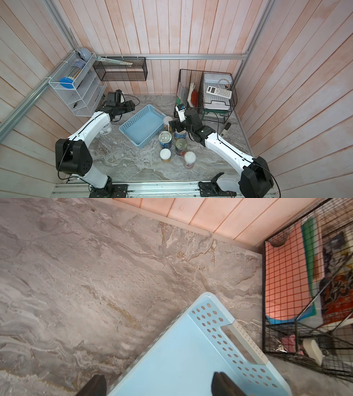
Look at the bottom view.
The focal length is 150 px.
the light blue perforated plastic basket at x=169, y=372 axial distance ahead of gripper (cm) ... 12
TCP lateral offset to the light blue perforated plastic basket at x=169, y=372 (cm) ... right by 2
